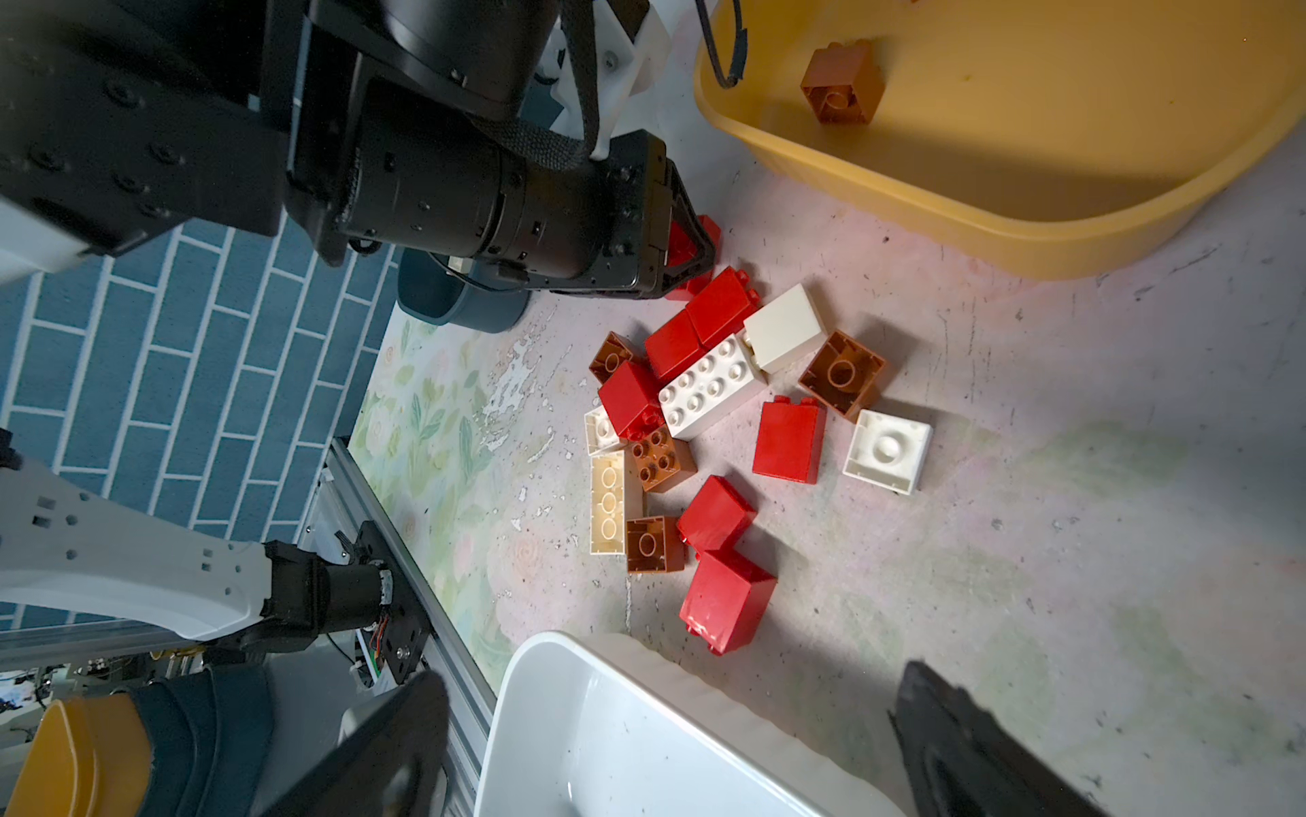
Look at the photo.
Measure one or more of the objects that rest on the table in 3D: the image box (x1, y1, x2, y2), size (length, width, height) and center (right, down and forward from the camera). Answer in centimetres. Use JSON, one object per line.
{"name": "white toy brick", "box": [659, 334, 767, 440], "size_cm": [6.4, 3.3, 2.2], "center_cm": [3.8, -1.0, 28.8]}
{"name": "white toy brick", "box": [590, 449, 645, 556], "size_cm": [6.3, 3.4, 2.2], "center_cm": [-2.2, 6.1, 31.7]}

